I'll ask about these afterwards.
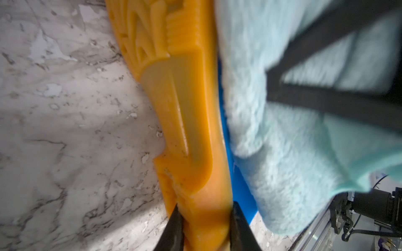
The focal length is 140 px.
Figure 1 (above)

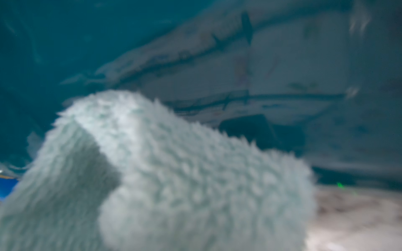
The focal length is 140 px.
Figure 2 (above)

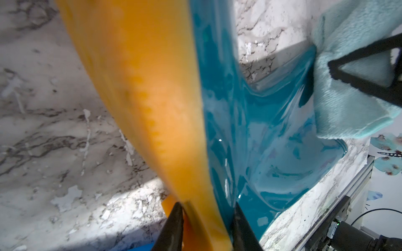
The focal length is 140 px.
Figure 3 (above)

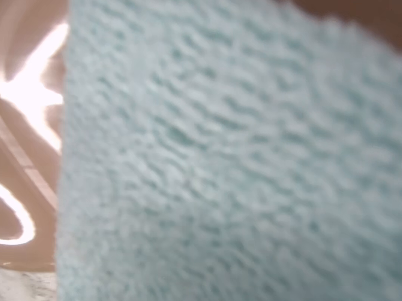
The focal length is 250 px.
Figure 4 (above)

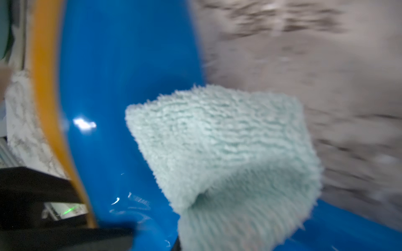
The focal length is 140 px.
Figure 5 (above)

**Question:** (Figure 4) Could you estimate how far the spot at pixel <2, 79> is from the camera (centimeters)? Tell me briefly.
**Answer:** Estimated at 7.2 cm.

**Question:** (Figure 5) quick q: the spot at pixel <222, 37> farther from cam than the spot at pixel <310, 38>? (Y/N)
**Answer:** Y.

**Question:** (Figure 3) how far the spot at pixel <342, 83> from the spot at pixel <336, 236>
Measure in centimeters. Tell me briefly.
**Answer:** Best guess: 35.2 cm.

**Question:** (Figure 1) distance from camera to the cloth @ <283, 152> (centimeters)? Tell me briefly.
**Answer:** I'd say 6.8 cm.

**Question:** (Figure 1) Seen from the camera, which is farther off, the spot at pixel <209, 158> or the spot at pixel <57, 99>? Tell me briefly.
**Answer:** I'd go with the spot at pixel <57, 99>.

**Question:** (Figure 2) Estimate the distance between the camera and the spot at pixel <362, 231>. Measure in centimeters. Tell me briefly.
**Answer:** Somewhere near 7.2 cm.

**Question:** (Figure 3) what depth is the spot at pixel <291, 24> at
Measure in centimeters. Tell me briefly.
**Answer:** It's roughly 16.4 cm from the lens.

